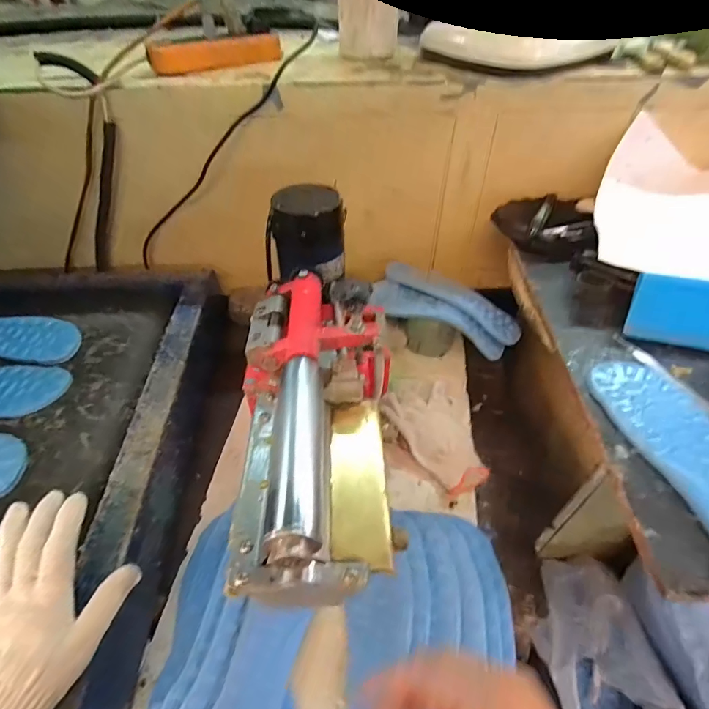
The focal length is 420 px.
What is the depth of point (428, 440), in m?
0.579
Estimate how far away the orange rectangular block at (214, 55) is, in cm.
63.8
